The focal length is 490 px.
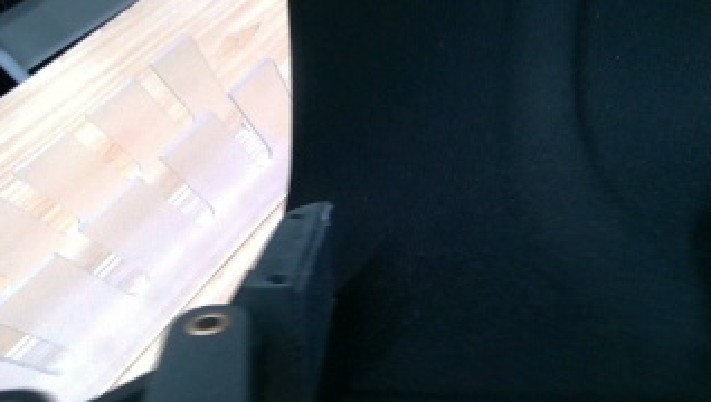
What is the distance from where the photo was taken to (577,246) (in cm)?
9.4

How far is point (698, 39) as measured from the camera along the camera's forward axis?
0.429 ft

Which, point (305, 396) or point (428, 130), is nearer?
point (305, 396)

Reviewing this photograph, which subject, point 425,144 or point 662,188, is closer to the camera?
point 662,188

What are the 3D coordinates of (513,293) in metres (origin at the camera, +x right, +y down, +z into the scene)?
(0.032, 0.019, 0.095)

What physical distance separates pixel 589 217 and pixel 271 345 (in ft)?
0.223

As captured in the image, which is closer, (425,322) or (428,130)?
(425,322)

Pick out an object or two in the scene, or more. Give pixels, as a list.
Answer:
- fabric (577, 170)

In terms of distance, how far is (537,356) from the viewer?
0.086 metres

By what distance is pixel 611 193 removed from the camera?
0.325 ft

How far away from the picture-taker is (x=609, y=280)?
89mm

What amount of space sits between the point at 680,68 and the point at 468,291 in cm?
8.9

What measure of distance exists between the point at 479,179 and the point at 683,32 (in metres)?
0.075

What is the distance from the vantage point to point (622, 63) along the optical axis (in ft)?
0.433

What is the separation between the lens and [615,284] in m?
0.089

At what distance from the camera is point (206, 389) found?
5.3 centimetres

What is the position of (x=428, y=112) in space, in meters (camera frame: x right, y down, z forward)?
(0.022, -0.026, 0.145)

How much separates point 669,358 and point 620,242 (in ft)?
0.076
